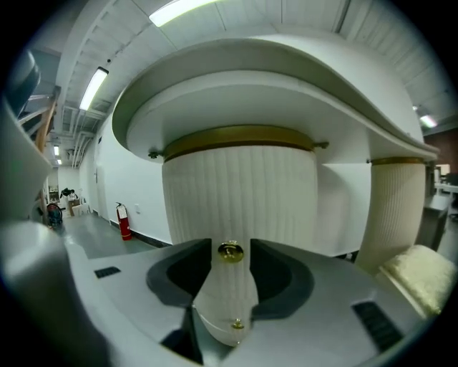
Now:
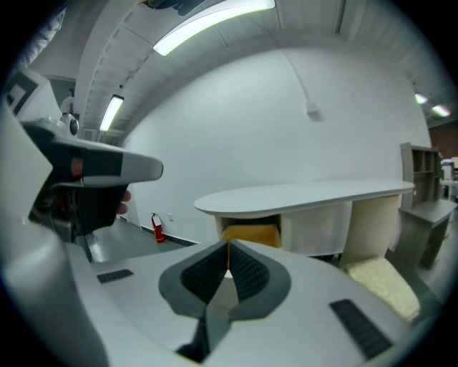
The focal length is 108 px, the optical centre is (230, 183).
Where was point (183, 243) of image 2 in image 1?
[150, 241]
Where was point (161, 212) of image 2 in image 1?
[128, 202]
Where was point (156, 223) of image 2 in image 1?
[121, 216]
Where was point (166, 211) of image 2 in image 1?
[133, 201]
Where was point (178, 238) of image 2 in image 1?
[145, 235]
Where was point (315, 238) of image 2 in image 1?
[320, 237]
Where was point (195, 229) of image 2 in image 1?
[164, 224]
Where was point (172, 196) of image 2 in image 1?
[140, 181]
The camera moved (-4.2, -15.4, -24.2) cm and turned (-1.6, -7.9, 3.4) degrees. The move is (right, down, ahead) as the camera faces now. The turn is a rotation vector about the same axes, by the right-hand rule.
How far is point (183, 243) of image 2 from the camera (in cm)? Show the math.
Same point in image 1: (150, 241)
Lens distortion: too large to triangulate
Estimated depth: about 128.2 cm
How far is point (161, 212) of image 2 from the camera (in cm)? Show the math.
Same point in image 1: (128, 202)
Lens distortion: too large to triangulate
Estimated depth: about 141.2 cm
